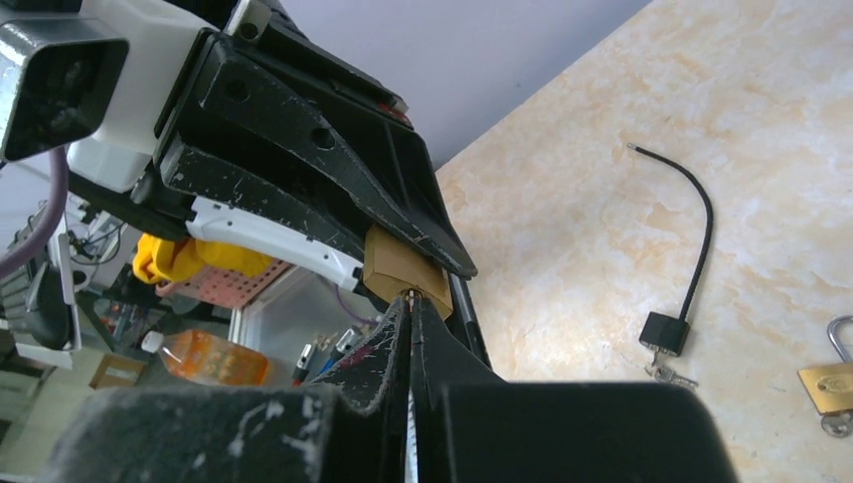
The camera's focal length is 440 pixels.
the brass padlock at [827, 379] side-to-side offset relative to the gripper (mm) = 291 to the right
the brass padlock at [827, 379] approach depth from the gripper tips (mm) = 44
